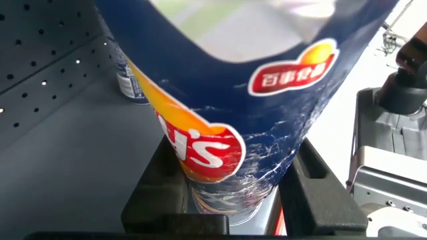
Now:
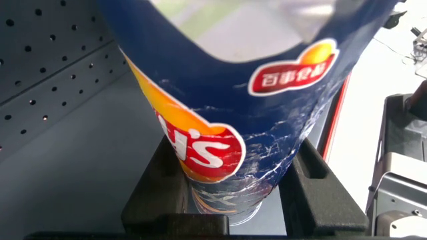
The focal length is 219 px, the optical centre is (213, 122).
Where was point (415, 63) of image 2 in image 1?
[386, 54]
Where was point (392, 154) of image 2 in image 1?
[365, 147]
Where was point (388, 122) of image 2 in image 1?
[360, 116]
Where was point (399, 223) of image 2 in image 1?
[375, 215]
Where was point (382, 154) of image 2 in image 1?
[356, 148]
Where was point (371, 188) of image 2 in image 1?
[348, 182]
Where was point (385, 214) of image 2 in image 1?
[362, 207]
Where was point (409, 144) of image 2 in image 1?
[381, 136]
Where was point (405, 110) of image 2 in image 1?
[375, 103]
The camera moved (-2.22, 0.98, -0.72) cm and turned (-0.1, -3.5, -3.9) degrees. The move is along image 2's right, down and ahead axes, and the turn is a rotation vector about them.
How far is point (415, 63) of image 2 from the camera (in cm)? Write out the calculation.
Match in image 1: (386, 54)
Lens distortion: small
Without the rotation = (386, 54) rotated by (0.1, 3.5, 3.9) degrees = (414, 63)
Shift in x = 414 − 415 = -1 px, too small to triangulate
Estimated depth ≈ 230.4 cm
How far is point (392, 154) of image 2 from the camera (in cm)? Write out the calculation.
Match in image 1: (365, 147)
Lens distortion: small
Without the rotation = (365, 147) rotated by (0.1, 3.5, 3.9) degrees = (383, 159)
Shift in x = 383 − 392 = -9 px, too small to triangulate
Estimated depth ≈ 41.5 cm
